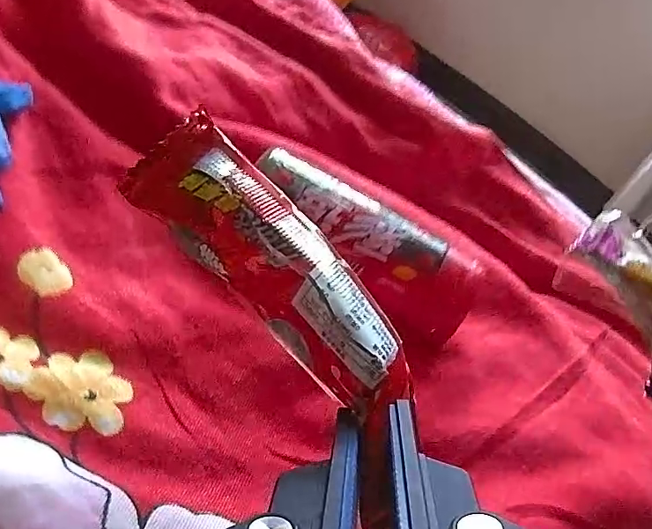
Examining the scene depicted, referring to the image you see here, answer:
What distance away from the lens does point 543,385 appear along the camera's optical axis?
0.198 meters

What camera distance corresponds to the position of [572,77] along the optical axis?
1.282 meters

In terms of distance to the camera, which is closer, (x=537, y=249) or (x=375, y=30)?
(x=537, y=249)

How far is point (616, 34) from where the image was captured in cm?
115.0

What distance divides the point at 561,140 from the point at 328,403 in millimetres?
1444

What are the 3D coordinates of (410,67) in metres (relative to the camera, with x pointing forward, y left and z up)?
(1.417, -0.224, 0.546)

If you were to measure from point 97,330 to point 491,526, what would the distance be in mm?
120

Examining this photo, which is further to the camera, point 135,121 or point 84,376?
point 135,121

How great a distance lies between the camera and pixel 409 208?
235 mm

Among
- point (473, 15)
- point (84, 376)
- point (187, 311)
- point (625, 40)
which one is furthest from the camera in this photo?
point (473, 15)

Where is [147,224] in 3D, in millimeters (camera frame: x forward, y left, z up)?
(180, 61, 14)

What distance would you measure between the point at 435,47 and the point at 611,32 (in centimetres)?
52.0

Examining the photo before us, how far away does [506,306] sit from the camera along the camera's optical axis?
0.221 metres

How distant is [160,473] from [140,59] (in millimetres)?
168

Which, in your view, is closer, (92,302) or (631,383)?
(92,302)

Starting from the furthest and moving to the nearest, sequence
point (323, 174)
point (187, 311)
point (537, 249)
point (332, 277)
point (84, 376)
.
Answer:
point (537, 249) → point (323, 174) → point (187, 311) → point (84, 376) → point (332, 277)

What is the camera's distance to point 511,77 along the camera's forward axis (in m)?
1.394

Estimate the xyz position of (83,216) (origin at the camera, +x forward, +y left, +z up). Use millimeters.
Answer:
(171, 83, 17)

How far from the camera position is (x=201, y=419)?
0.144 meters

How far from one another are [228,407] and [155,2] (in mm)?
237

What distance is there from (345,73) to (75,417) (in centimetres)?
21.3

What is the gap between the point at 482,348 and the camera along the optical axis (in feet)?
0.661

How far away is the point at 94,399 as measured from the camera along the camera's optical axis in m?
0.133
